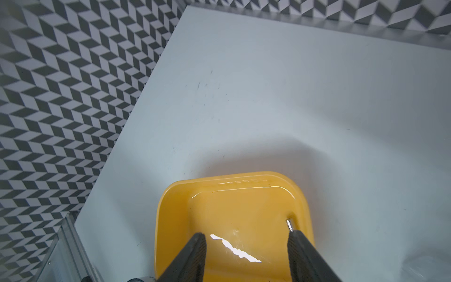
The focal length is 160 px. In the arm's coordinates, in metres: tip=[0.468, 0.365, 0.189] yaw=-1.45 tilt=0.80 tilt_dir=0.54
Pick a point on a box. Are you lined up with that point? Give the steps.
Box: pixel (234, 209)
Spot straight below the gripper: (276, 207)
Gap right in the picture ~ -0.071 m
Gap up in the picture ~ -0.007 m
Picture right, in the arm's axes = (cos(yaw), sin(yaw)) = (cos(-1.45), sin(-1.45)) = (0.121, -0.993)
Picture up, in the arm's axes = (-sin(yaw), cos(yaw)) = (0.993, 0.121)
Move = gap right * picture right + gap up * picture up = -0.071 * (0.121, -0.993) + (-0.007) * (0.993, 0.121) = (-0.016, 0.070) m
Target = tip + move = (0.468, 0.365) + (-0.016, 0.070) = (0.452, 0.435) m
Distance to move = sqrt((-0.016)**2 + 0.070**2) = 0.072 m
Lined up (within 0.02 m)? 0.072 >= 0.02, so no
